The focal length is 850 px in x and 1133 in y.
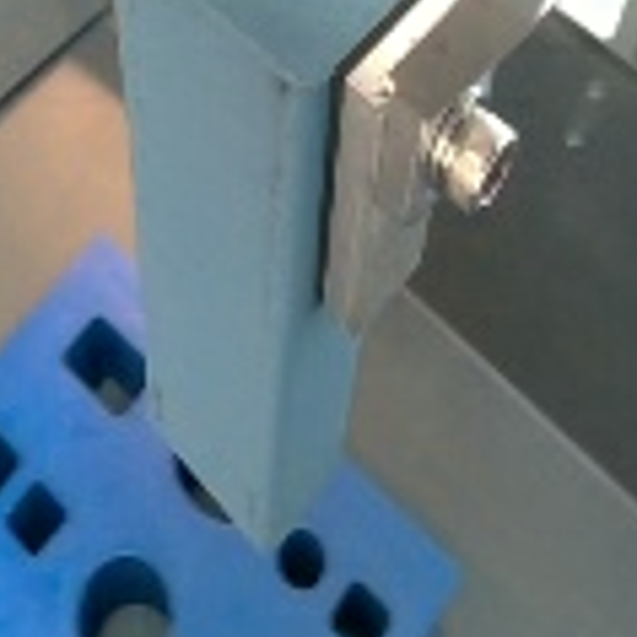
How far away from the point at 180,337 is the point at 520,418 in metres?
0.34

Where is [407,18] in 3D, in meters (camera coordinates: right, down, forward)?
(0.011, -0.029, 0.112)

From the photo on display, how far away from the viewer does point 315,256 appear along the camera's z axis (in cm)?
13.1

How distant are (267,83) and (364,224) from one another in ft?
0.07

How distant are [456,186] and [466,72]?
0.035 ft

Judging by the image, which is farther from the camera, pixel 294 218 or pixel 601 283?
pixel 601 283

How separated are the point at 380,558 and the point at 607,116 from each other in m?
0.18

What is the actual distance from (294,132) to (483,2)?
0.087ft

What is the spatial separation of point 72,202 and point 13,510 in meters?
0.18

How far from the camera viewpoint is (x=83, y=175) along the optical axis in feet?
1.72

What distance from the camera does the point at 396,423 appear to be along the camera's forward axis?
469 millimetres

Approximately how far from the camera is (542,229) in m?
0.44

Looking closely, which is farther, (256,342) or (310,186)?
(256,342)

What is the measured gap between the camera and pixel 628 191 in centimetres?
40.8

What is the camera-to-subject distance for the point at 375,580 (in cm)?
37.9

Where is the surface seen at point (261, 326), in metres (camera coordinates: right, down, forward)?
(-0.010, 0.001, 0.140)

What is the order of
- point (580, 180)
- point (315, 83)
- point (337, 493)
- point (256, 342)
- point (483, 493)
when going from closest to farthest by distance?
point (315, 83) → point (256, 342) → point (337, 493) → point (580, 180) → point (483, 493)

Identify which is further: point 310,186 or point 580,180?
point 580,180

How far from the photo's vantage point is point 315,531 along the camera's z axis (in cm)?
38.7

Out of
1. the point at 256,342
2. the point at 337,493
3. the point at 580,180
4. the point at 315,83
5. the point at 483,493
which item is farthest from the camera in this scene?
the point at 483,493

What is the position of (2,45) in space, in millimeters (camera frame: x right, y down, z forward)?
(-208, -136, 540)

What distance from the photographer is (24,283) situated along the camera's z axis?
485 mm

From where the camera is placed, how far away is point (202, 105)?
4.84 inches
